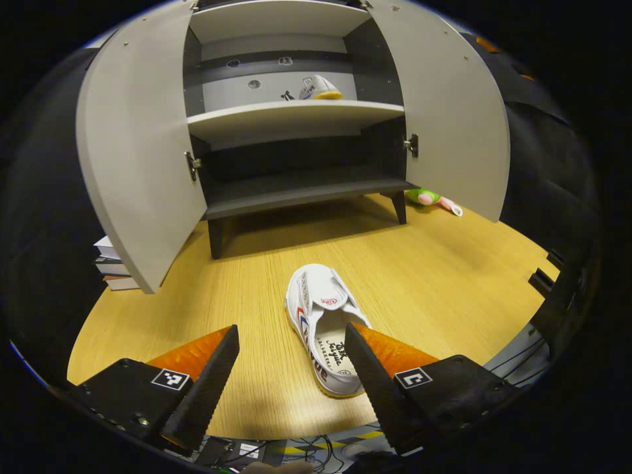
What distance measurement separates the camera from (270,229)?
0.534 m

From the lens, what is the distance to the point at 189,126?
0.950 feet

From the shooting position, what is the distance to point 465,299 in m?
0.271

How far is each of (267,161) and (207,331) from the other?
581mm

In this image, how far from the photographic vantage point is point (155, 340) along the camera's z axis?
0.225 meters

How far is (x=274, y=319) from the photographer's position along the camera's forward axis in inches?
11.12

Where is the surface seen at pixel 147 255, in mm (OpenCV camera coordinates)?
(-164, 20, 156)

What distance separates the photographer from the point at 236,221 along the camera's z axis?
0.593 meters

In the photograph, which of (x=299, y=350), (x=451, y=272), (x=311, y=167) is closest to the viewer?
(x=299, y=350)

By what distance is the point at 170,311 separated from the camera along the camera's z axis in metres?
0.289

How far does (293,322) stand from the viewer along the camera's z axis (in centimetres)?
24.7

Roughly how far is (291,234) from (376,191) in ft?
0.747

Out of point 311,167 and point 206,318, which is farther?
point 311,167

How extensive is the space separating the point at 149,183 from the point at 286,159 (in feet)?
1.747

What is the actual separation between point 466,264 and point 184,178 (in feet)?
1.773

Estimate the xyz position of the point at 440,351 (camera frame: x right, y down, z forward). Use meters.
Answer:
(0.167, 0.167, 0.201)

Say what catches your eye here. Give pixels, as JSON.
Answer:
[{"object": "white shoe", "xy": [325, 326]}]

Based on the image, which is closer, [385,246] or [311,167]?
[385,246]
